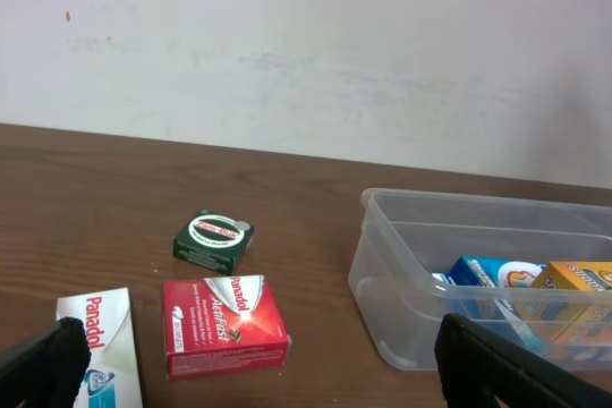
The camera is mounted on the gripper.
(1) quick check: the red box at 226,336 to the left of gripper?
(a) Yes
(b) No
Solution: a
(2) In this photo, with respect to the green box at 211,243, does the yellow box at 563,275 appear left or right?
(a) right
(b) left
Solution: a
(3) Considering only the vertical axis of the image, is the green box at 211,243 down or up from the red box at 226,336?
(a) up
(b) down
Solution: a
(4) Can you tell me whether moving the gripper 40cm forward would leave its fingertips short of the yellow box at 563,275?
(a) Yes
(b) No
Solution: b
